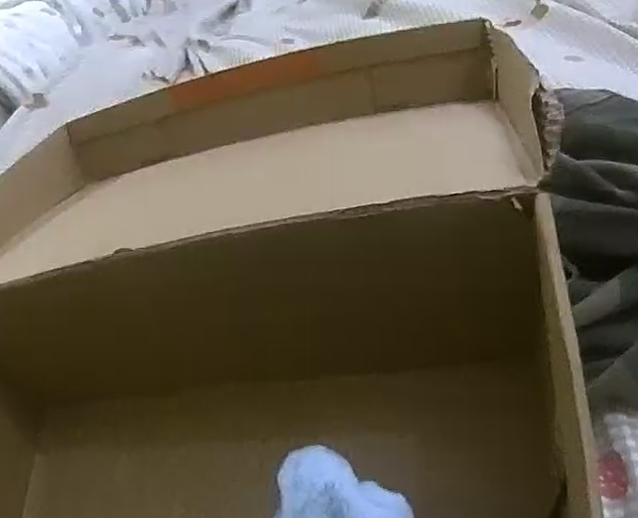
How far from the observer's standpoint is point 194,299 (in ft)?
0.810

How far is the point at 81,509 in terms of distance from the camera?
0.911ft

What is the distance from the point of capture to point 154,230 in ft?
0.801

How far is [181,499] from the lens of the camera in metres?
0.267

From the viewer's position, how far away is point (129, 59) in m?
0.815

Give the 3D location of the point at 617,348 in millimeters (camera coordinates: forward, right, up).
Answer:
(252, 136, -35)

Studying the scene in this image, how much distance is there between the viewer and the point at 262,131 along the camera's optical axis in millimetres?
382

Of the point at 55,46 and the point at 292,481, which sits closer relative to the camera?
the point at 292,481

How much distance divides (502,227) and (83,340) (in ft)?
0.638

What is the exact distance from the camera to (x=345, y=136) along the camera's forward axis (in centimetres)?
31.7

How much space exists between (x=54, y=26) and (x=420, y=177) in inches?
32.58

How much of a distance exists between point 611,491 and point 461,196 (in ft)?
0.458

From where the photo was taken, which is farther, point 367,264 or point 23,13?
point 23,13

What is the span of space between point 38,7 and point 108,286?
2.706 ft

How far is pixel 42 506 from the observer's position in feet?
0.937

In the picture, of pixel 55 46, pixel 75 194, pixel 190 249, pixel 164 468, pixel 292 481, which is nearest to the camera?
pixel 292 481

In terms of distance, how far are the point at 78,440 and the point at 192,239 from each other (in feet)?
0.526

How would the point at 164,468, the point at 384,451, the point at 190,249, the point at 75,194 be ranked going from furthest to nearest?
the point at 75,194 > the point at 164,468 > the point at 384,451 > the point at 190,249

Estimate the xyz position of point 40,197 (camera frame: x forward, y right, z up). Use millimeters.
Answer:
(366, -178, 46)

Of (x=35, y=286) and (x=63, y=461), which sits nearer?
(x=35, y=286)

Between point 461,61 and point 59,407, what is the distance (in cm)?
31.0

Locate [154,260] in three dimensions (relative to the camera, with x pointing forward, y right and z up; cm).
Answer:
(23.0, -6.3, 0.1)

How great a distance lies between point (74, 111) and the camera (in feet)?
2.213
